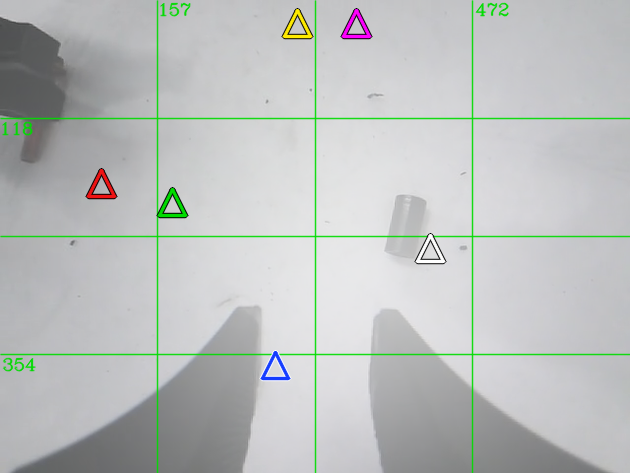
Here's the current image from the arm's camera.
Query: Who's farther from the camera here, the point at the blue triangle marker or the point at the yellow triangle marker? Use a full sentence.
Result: The point at the yellow triangle marker is more distant.
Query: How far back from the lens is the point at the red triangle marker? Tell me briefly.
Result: Roughly 326 mm.
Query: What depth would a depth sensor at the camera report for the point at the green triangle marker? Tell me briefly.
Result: It's about 316 mm away.
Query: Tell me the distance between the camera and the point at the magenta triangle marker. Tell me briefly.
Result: Somewhere near 326 mm.
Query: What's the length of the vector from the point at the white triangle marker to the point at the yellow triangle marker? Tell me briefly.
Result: 177 mm or so.
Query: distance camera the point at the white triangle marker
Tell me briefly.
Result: Somewhere near 288 mm.
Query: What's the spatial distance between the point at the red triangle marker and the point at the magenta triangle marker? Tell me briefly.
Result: It's about 202 mm.
